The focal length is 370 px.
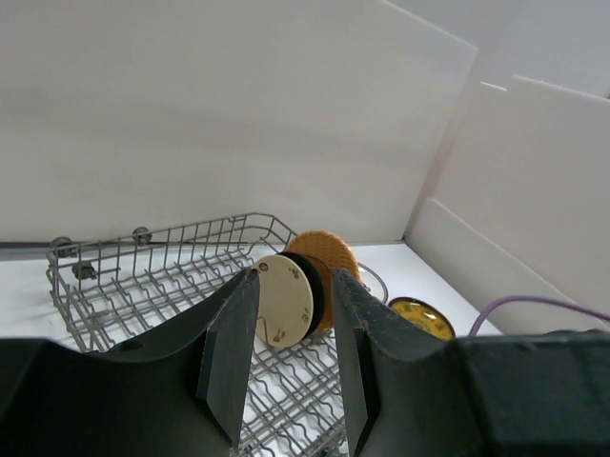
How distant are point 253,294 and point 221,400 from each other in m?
0.05

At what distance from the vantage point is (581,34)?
0.98 m

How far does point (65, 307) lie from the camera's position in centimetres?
54.5

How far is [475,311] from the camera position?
0.91m

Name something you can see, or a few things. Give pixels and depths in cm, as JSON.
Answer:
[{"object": "rack", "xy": [143, 276], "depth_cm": 64.9}]

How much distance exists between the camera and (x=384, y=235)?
1.07 meters

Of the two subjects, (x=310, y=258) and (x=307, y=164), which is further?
(x=307, y=164)

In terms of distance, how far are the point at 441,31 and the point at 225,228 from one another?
625 millimetres

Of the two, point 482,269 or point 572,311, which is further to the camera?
point 482,269

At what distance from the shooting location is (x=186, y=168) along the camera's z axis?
27.61 inches

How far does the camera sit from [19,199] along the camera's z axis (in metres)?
0.60

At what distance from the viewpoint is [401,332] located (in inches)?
3.25

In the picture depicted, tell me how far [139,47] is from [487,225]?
83.7 centimetres

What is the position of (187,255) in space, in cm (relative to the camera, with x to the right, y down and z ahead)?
(-24.0, 4.3, 73.9)

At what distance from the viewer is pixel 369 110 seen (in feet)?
2.67

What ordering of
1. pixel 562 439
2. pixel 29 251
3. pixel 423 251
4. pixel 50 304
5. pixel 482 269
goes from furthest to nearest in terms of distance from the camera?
pixel 423 251, pixel 482 269, pixel 29 251, pixel 50 304, pixel 562 439

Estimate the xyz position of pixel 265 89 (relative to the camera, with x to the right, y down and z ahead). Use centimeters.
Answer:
(-7.9, -26.8, 68.6)

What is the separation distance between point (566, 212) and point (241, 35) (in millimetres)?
729
